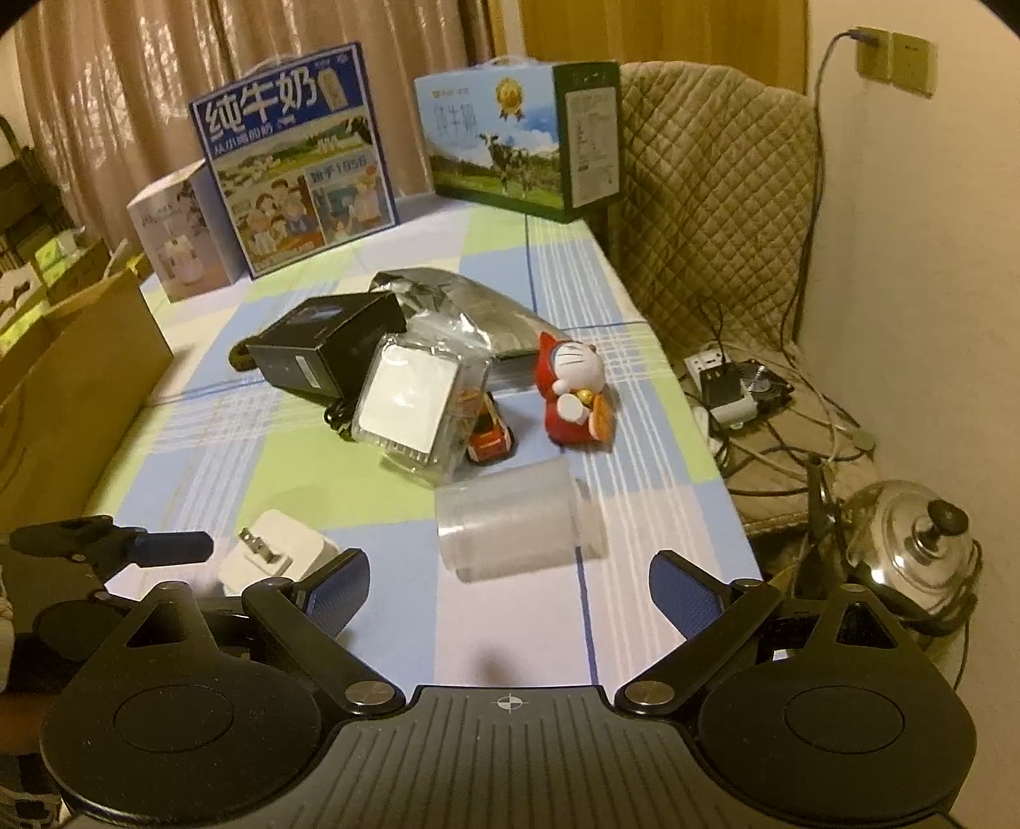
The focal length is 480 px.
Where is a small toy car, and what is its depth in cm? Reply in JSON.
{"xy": [490, 439], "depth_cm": 29.0}
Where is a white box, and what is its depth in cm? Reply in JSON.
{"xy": [175, 239], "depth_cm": 50.7}
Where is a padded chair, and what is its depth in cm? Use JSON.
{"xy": [707, 185], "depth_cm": 65.1}
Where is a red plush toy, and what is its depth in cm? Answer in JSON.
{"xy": [574, 392], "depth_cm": 28.7}
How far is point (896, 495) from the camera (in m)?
0.39
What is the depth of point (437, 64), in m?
1.12
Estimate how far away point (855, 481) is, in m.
0.60
